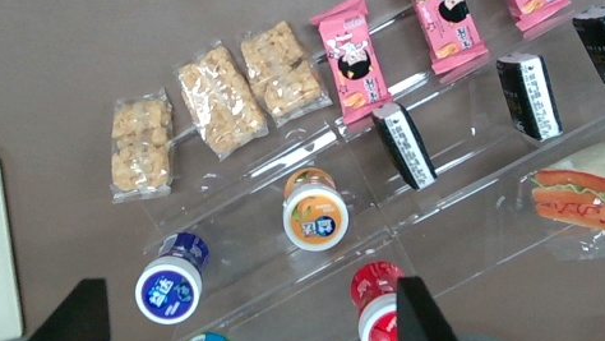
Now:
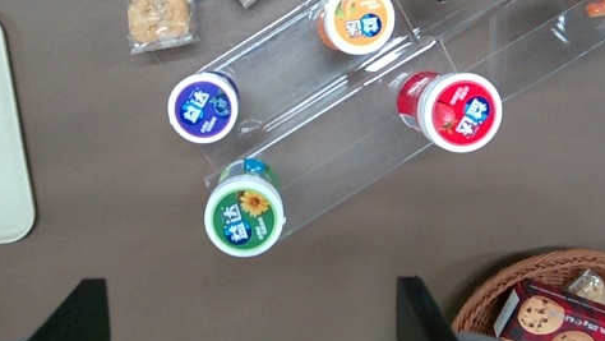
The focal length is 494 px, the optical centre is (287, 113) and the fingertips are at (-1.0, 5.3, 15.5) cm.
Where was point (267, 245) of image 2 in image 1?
out of view
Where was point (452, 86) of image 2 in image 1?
[388, 315]
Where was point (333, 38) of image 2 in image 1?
[290, 236]
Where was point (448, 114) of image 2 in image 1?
[384, 339]
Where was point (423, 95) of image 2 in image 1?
[363, 314]
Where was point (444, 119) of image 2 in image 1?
out of view
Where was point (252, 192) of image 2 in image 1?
out of view
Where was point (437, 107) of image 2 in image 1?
[373, 333]
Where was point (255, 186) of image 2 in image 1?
out of view
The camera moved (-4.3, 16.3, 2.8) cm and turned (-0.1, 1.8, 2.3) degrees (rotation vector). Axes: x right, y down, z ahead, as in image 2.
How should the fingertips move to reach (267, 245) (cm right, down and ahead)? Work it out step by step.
In image 1: out of view, so can't triangulate
Depth by eye ≈ 34.2 cm
Right of the camera = (x − centre x) × depth / focal length = (267 − 287) × 34.2 / 494 = -1.4 cm
Down from the camera = (y − centre y) × depth / focal length = (245 − 113) × 34.2 / 494 = 9.1 cm
From the fingertips = (right, down, depth) − fingertips = (-1.4, 9.1, 34.2) − (-1.0, 5.3, 15.5) = (-0.4, 3.8, 18.7) cm
If I closed now, would that point be between the fingertips? no
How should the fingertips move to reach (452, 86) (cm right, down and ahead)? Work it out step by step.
In image 1: (388, 315)
Lens distortion: small
Without the rotation = (388, 315) rotated by (0.1, -1.8, -2.3) degrees = (380, 309)
Shift in y = 309 − 86 = 223 px
Pixels from centre = 309 − 113 = 196 px
Depth = (focal length × move down − pixels from centre × move ahead) / shift = (494 × 16.3 − 196 × 2.8) / 223 = (8052.2 − 548.8) / 223 = 7503.4 / 223 = 33.6 cm
Right of the camera = (x − centre x) × depth / focal length = (452 − 287) × 33.6 / 494 = 11.2 cm
Down from the camera = (y − centre y) × depth / focal length = (86 − 113) × 33.6 / 494 = -1.8 cm
From the fingertips = (right, down, depth) − fingertips = (11.2, -1.8, 33.6) − (-1.0, 5.3, 15.5) = (12.2, -7.1, 18.1) cm
If I closed now, would that point be between the fingertips? no
